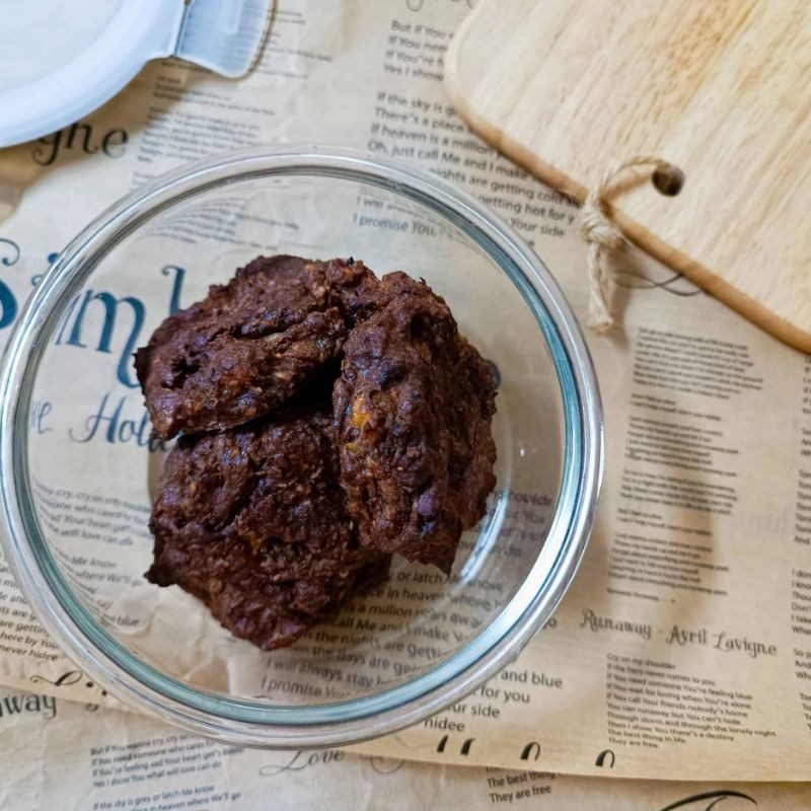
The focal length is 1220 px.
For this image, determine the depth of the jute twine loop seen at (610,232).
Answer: Approximately 32.6 centimetres
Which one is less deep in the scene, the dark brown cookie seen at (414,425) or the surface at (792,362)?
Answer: The dark brown cookie seen at (414,425)
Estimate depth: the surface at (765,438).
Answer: Approximately 33.0 centimetres
